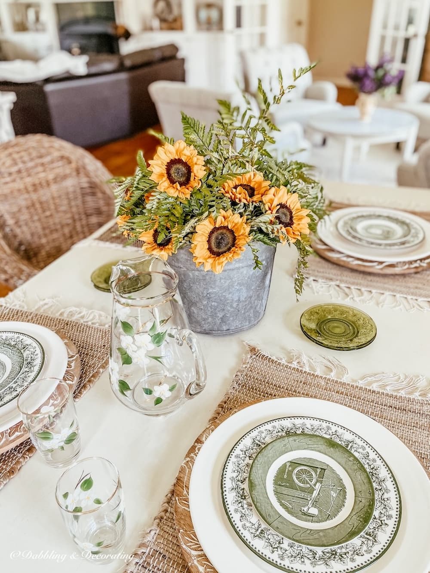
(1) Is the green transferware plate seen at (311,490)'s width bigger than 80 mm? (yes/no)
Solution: Yes.
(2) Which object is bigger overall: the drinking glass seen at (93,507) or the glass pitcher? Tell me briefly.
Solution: The glass pitcher, in real size.
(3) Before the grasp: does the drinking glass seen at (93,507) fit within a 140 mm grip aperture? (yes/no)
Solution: Yes.
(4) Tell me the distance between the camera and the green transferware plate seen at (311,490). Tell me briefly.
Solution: 846 mm.
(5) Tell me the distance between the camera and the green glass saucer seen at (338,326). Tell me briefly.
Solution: About 1152 mm from the camera.
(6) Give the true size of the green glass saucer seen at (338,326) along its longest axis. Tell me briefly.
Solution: It's 131 mm long.
